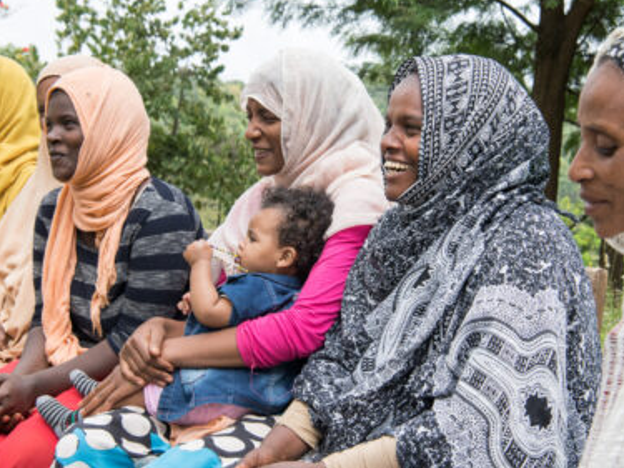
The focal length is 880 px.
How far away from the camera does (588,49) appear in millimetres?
7482

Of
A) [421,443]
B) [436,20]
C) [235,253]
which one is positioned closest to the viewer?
[421,443]

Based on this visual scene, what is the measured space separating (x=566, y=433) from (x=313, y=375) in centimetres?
78

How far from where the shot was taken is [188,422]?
9.46 ft

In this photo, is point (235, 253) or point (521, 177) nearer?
point (521, 177)

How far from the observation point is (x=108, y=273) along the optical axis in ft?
11.3

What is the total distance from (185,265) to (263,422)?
780mm

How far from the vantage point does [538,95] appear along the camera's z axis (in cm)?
682

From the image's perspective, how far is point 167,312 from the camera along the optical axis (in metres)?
3.34

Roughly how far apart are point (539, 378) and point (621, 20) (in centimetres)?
559

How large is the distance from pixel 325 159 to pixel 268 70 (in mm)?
445

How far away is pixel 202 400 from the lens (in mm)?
2852

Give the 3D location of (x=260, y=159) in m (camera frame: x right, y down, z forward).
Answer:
(-0.20, -0.30, 3.50)

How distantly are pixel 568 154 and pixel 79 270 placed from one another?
5.88 meters

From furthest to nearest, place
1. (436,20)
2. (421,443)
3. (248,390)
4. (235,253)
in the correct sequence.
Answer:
1. (436,20)
2. (235,253)
3. (248,390)
4. (421,443)

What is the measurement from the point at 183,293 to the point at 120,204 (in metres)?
0.47

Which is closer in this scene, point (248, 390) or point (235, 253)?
point (248, 390)

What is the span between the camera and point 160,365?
290cm

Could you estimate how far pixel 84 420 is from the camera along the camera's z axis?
285 cm

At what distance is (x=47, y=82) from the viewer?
4472 millimetres

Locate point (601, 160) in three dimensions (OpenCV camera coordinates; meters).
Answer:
(0.62, -0.16, 1.87)

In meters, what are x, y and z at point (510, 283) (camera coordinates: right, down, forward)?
(0.51, 0.13, 2.23)
